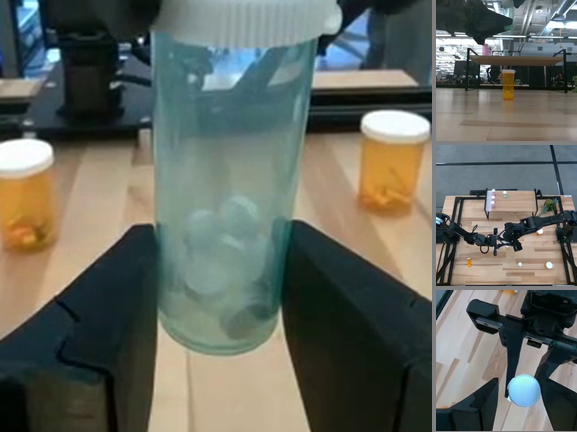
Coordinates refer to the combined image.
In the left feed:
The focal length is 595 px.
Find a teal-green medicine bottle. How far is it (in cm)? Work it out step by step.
Location: (231, 162)
Opposite edges: (152, 151), (301, 151)
Apparent size = 301 − 152 = 149 px
Actual size ≈ 2.2 cm
Depth = focal length × actual size ÷ apparent size = 595 × 2.2 ÷ 149 = 8.8 cm
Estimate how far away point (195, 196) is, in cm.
8.9
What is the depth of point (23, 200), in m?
0.382
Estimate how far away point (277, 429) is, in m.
0.266
